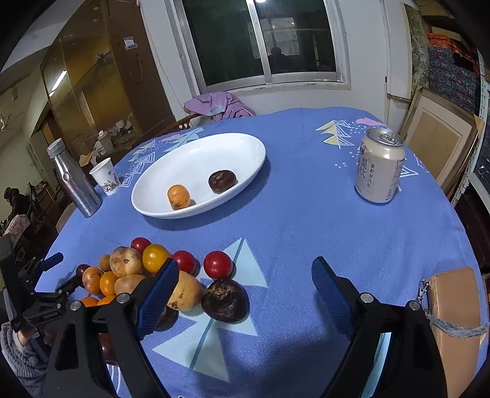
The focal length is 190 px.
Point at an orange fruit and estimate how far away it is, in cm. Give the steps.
Location: (178, 197)
Endpoints: (168, 200), (189, 193)
Apparent size = sqrt((189 - 168)^2 + (200 - 193)^2) = 22 px
True size ≈ 3.2 cm
Depth = focal length * true size / apparent size = 190 * 3.2 / 22 = 27.6 cm
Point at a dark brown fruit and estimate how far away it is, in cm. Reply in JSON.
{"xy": [225, 302], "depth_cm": 15.4}
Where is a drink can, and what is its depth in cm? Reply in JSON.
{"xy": [380, 165], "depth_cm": 17.9}
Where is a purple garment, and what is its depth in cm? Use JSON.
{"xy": [217, 107], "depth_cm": 99.7}
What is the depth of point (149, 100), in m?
1.076
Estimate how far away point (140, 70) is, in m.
0.902
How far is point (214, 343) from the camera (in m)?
0.144
